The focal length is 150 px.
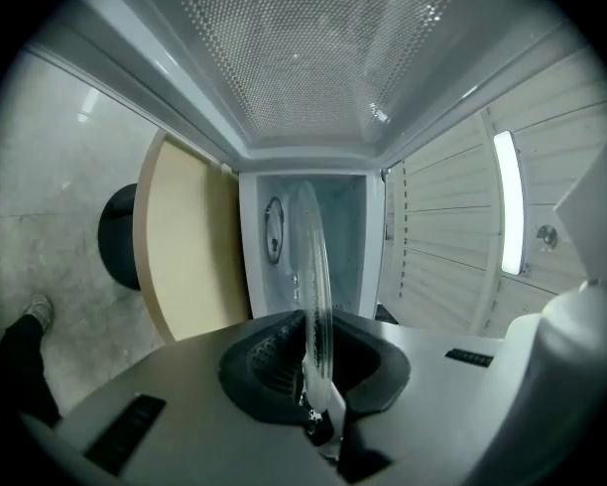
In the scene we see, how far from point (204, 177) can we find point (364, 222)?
9.96 inches

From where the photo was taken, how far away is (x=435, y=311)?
189.4 cm

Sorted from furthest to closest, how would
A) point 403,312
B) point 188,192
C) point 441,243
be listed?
point 403,312 > point 441,243 > point 188,192

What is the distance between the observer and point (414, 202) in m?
2.492

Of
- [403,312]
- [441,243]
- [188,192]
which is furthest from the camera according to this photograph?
[403,312]

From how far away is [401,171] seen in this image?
108.34 inches

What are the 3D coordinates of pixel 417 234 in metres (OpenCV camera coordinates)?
(2.197, -0.155, 2.469)

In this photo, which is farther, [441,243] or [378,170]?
[441,243]

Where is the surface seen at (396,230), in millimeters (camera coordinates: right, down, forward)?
(2058, -270, 2988)

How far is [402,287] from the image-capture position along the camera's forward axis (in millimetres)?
2974

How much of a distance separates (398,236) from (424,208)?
2.946 ft

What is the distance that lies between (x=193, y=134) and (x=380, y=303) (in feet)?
15.018

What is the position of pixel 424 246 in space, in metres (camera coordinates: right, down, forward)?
(2.199, 0.074, 2.258)

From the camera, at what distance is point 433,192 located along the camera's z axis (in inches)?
76.33

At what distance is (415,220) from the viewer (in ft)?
8.228

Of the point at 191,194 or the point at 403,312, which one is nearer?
the point at 191,194

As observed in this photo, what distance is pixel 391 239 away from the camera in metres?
3.253

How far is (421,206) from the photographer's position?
230.1cm

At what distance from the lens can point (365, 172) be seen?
216 millimetres

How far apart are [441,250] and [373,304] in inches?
102.76

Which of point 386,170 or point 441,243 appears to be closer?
point 386,170

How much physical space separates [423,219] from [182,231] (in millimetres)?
3183

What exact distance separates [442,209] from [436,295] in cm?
141.0
